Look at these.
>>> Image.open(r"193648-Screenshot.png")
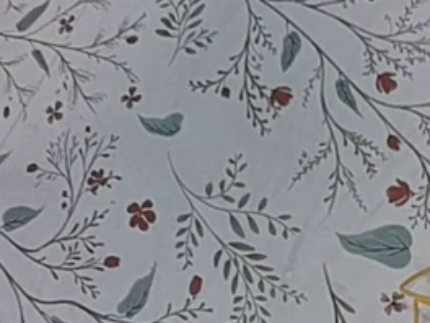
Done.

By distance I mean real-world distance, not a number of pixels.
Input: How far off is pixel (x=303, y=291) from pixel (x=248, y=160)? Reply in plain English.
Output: Just about 0.070 m.
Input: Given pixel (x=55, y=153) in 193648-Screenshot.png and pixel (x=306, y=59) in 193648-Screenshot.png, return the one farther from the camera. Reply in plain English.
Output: Pixel (x=55, y=153) in 193648-Screenshot.png is the farther one.
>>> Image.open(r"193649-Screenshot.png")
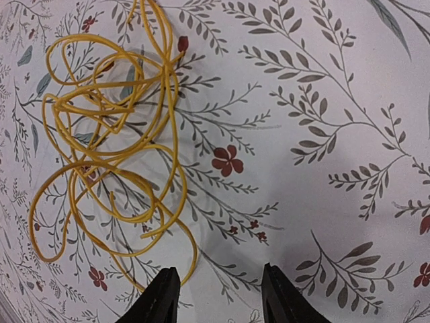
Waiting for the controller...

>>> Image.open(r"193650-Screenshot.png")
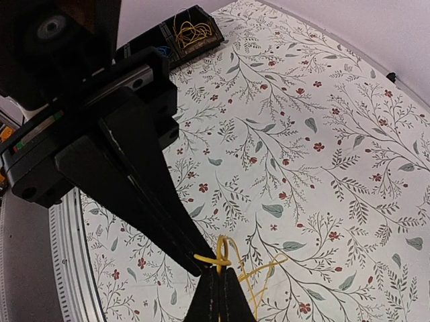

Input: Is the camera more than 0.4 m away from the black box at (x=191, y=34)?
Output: Yep.
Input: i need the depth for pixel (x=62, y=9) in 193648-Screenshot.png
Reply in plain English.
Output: It's 0.358 m away.
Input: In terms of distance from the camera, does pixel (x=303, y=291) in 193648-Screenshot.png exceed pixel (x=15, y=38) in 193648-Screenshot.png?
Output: Nope.
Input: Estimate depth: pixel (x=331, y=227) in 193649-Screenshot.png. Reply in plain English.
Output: 0.092 m.
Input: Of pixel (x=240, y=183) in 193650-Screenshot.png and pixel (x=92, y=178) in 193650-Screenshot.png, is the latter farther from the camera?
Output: Nope.
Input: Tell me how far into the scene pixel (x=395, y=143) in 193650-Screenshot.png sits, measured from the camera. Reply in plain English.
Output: It's about 0.297 m away.
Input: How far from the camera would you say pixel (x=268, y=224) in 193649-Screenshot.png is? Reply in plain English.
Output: Looks like 0.100 m.
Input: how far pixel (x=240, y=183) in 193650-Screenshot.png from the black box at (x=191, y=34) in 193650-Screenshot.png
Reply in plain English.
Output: Roughly 0.459 m in a straight line.
